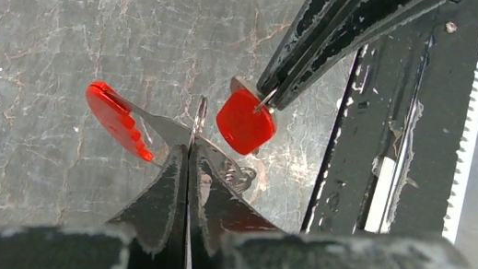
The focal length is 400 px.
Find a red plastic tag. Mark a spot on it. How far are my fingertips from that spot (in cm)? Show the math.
Where the fingertips would meet: pixel (188, 152), depth ~ 14.9 cm
Red plastic tag: pixel (246, 126), depth ~ 15.0 cm
Ahead = object depth - fingertip depth = 15.0 - 14.9 = 0.1 cm
Right of the fingertips ~ 2.2 cm
Down from the fingertips ~ -0.9 cm
Total distance = sqrt(ahead**2 + right**2 + down**2) = sqrt(0.1**2 + 2.2**2 + (-0.9)**2) = 2.4 cm
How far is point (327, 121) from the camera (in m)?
0.368
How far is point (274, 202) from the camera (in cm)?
34.4
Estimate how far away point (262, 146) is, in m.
0.356
